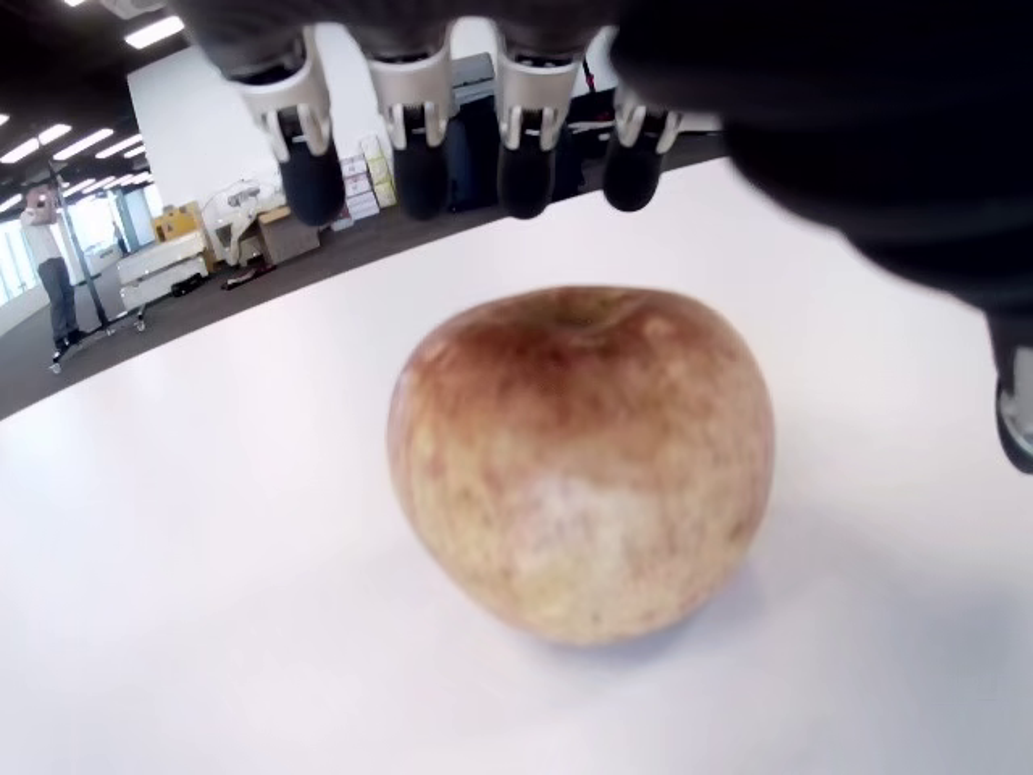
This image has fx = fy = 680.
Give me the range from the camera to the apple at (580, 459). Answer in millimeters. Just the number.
98
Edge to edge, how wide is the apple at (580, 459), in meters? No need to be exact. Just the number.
0.07
